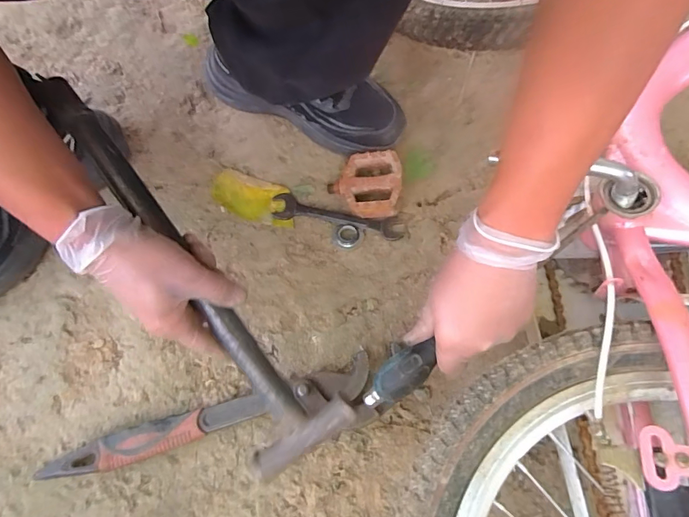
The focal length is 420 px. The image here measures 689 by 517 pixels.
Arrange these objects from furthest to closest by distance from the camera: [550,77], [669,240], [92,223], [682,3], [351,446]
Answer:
[351,446] > [669,240] > [92,223] > [550,77] > [682,3]

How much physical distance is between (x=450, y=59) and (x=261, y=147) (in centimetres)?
29.7

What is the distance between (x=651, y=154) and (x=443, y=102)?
270mm

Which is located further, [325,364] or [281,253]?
[281,253]

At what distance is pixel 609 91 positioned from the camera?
237 millimetres

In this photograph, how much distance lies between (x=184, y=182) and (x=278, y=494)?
1.215 feet

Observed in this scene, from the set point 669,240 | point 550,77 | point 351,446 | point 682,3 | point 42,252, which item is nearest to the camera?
point 682,3

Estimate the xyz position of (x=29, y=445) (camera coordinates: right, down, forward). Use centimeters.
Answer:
(-31.1, 18.5, 43.2)

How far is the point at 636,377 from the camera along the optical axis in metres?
0.295

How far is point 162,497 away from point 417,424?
25.8 cm

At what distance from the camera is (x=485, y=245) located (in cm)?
30.0

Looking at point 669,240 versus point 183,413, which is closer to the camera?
point 669,240

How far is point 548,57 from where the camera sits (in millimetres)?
249

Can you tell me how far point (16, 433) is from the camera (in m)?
0.437

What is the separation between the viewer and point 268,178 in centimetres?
54.0

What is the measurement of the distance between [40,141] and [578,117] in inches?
14.26

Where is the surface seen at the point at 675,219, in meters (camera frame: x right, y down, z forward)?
(0.282, -0.033, 0.352)

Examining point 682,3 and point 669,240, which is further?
point 669,240

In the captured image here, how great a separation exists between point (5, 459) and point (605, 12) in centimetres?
60.8

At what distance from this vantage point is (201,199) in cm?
52.9

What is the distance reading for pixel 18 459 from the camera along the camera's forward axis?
0.426 meters

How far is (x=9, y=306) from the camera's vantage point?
480 mm

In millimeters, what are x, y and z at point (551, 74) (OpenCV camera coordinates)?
(124, -110, 250)
